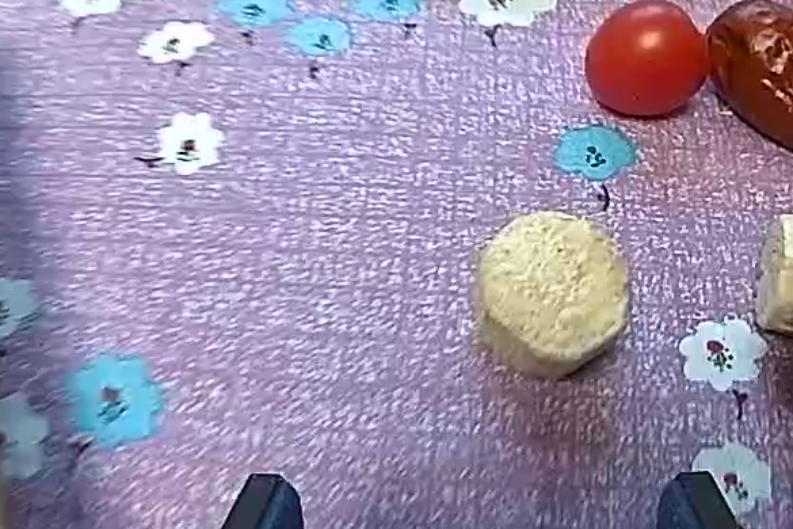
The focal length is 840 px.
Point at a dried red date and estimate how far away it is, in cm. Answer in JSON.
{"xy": [771, 69], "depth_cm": 20.3}
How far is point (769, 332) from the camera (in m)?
0.19
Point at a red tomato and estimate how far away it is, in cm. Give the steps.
Pixel: (643, 50)
Edges: (604, 19), (685, 100)
Size in pixels = √((685 − 604)² + (100 − 19)²) = 115 px
Real size ≈ 3.0 cm
Distance = focal length × real size / size in pixels = 840 × 3.0 / 115 = 21.9 cm
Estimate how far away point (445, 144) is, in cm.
21.1
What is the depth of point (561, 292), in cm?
16.5
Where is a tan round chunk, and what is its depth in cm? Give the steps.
Pixel: (553, 296)
Edges: (551, 212), (551, 377)
Size in pixels = 377 − 212 = 165 px
Real size ≈ 3.4 cm
Distance = focal length × real size / size in pixels = 840 × 3.4 / 165 = 17.3 cm
